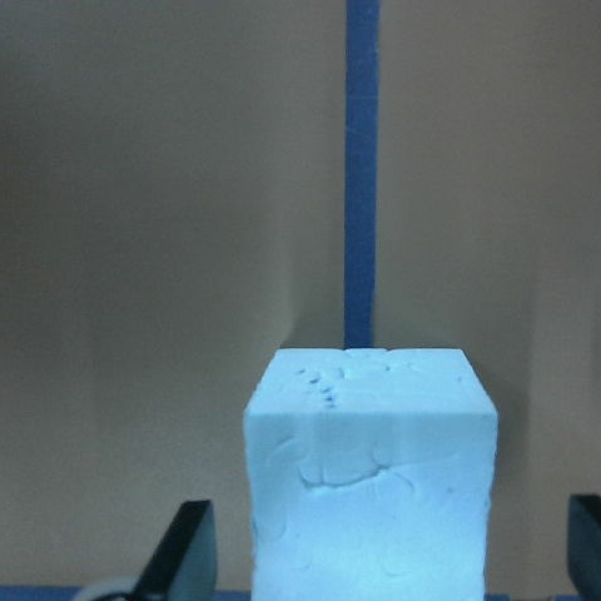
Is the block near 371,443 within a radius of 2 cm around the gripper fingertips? No
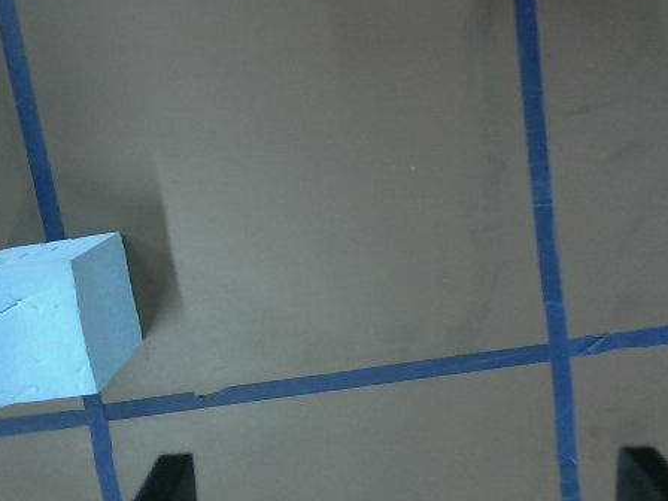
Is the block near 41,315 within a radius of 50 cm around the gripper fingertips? Yes
